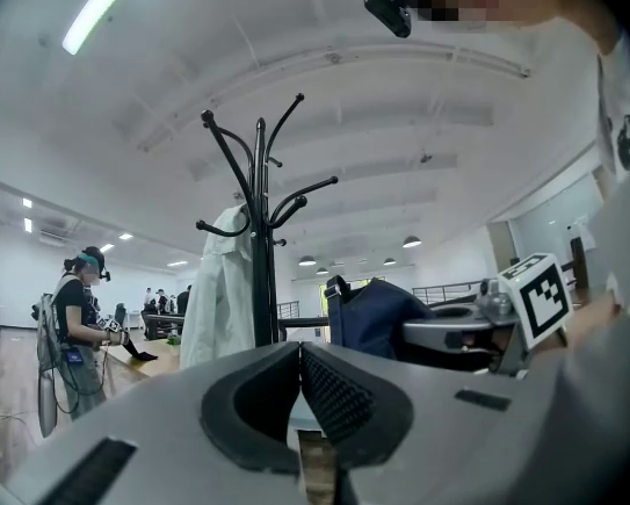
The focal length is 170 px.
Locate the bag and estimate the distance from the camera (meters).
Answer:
(382, 316), 0.184 meters

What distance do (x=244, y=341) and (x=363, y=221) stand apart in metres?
5.03

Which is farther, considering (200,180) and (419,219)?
(419,219)

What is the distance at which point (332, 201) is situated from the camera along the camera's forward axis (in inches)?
166.98

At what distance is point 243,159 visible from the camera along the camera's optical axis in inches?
104.23

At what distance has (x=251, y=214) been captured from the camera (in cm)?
35.1

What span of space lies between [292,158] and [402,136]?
6.350 feet

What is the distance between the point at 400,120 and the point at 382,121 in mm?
301

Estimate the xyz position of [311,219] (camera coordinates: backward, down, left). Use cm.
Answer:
(-479.8, -90.2, 9.0)

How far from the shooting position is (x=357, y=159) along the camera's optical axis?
10.144 feet

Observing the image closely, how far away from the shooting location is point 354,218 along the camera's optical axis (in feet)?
15.98

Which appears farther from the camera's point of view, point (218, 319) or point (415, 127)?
point (415, 127)

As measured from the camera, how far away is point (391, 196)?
4189 millimetres

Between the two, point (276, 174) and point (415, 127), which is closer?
point (415, 127)

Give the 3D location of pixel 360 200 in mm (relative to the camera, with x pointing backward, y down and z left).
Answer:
(-4318, -1319, -1157)

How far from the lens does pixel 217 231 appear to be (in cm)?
34.6

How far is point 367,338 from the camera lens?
0.18m

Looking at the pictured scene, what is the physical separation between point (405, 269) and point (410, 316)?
7301 millimetres
